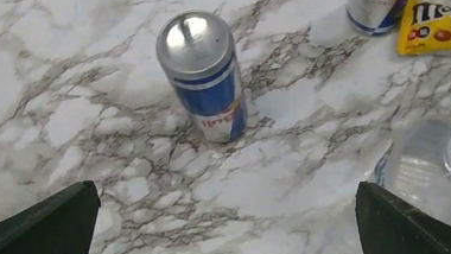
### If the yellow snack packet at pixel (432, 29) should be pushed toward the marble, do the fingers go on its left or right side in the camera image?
right

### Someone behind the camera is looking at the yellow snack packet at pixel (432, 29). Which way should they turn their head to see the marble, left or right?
left

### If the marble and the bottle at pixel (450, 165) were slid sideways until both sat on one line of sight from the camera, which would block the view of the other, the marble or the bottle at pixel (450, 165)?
the bottle

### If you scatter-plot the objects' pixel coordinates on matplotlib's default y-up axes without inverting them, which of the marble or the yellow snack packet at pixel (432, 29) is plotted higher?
the marble

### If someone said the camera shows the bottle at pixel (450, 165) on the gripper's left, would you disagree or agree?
disagree

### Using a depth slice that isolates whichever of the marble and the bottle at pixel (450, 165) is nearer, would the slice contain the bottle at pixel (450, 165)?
yes

